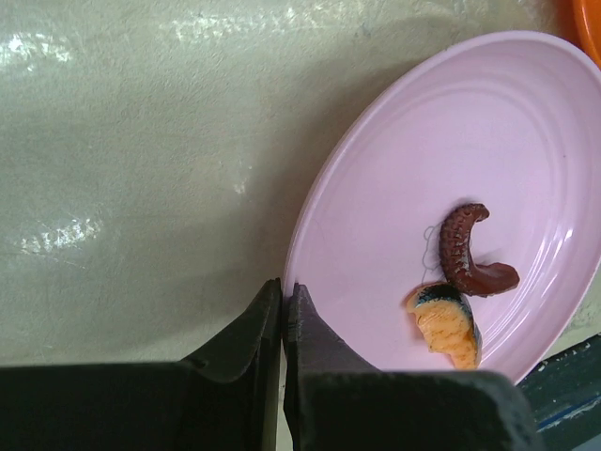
1. With point column 462, row 57 as zero, what's the depth of point column 490, row 96? Tell me briefly.
Around 25 mm, I think.
2. What's the z-distance of point column 462, row 80 from the camera? Tell me briefly.
Approximately 148 mm.
3. Depth reading at point column 164, row 39? Answer in a sentence.
It's 125 mm away.
4. depth check: point column 356, row 44 beyond point column 527, row 325?
no
5. Under 80 mm from the camera, point column 58, row 319?
no
6. Could you work out the distance between point column 462, row 57 and point column 356, row 44? Tell me briefly.
Roughly 42 mm in a straight line.
